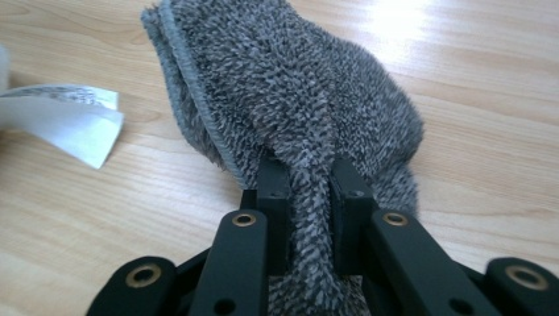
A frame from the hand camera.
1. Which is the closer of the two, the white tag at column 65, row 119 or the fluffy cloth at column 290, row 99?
The fluffy cloth.
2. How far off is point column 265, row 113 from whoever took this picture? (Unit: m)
0.091 m.
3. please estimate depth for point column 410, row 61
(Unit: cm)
18.5 cm.
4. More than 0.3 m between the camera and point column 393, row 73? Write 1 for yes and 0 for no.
0
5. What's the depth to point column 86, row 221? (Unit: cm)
14.8 cm.
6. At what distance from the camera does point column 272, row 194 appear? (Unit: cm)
7.7 cm.
